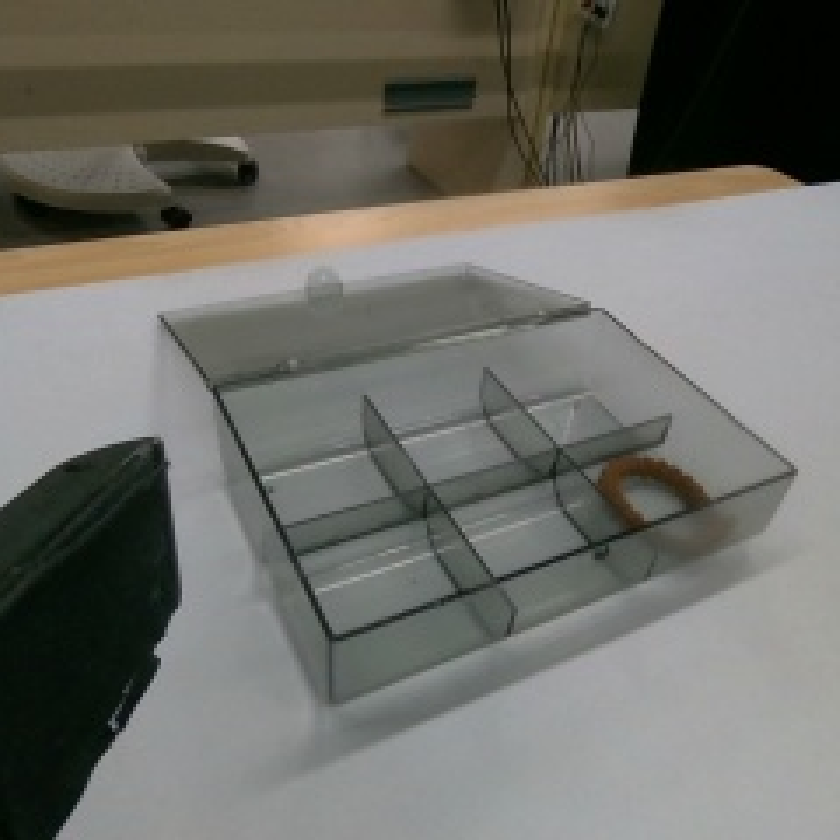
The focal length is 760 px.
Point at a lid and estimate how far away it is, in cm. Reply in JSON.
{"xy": [334, 323], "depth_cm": 39.6}
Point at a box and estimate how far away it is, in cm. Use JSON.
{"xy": [421, 498], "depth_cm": 28.2}
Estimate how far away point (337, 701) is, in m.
0.227
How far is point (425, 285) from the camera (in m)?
0.436
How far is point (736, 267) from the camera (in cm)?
51.0
